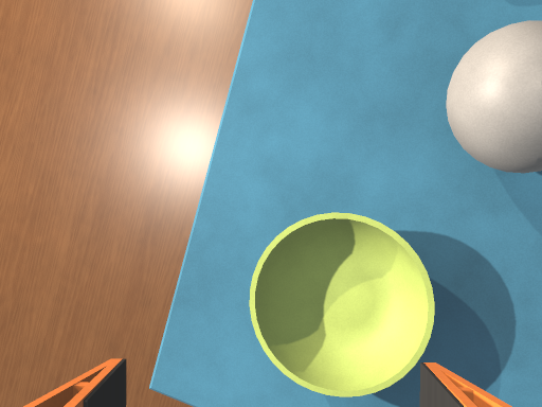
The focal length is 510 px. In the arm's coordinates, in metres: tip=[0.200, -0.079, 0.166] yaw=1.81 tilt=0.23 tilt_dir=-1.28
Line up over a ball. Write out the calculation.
Ball: pixel (501, 99)
Spot straight below the gripper: (331, 294)
Offset right in the image ≈ 0.073 m
Offset up in the image ≈ 0.094 m
Image right, in the arm's axes = (cos(yaw), sin(yaw)) = (cos(1.81), sin(1.81)) = (-0.237, 0.972)
Image up, in the arm's axes = (-sin(yaw), cos(yaw)) = (-0.972, -0.237)
Move = offset right × image right + offset up × image up = 0.073 × (-0.237, 0.972) + 0.094 × (-0.972, -0.237) = (-0.109, 0.049) m
Goal = tip + move = (0.200, -0.079) + (-0.109, 0.049) = (0.091, -0.030) m
Distance to move = √((-0.109)² + 0.049²) = 0.120 m
Lined up to begin with (within 0.02 m)? 0.120 ≥ 0.02, so no
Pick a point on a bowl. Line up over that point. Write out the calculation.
Bowl: pixel (342, 304)
Spot straight below the gripper: (331, 294)
Offset right in the image ≈ 0.006 m
Offset up in the image ≈ -0.006 m
Image right, in the arm's axes = (cos(yaw), sin(yaw)) = (cos(1.81), sin(1.81)) = (-0.237, 0.972)
Image up, in the arm's axes = (-sin(yaw), cos(yaw)) = (-0.972, -0.237)
Move = offset right × image right + offset up × image up = 0.006 × (-0.237, 0.972) + (-0.006) × (-0.972, -0.237) = (0.004, 0.007) m
Goal = tip + move = (0.200, -0.079) + (0.004, 0.007) = (0.204, -0.072) m
Distance to move = √(0.004² + 0.007²) = 0.008 m
Lined up to begin with (within 0.02 m)? 0.008 < 0.02, so yes
